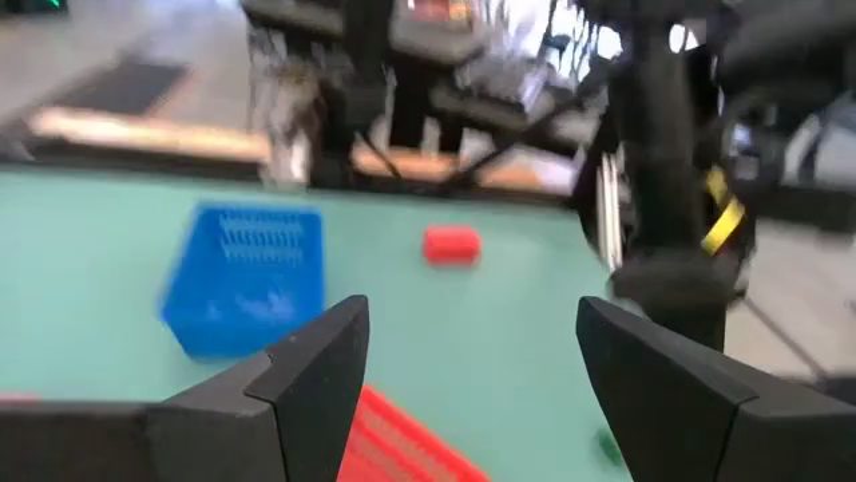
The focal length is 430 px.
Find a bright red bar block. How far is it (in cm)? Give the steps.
Position in the image: (450, 241)
Endpoints: (423, 245), (480, 245)
Span in the image = 480 - 423 = 57 px
Actual span ~ 6.6 cm
Distance from the camera = focal length * actual span / span in the image = 430 * 6.6 / 57 = 49.8 cm
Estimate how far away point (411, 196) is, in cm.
58.9
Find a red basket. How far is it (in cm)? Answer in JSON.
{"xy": [396, 453], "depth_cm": 27.4}
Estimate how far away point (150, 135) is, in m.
0.57
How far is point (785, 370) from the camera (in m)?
1.73
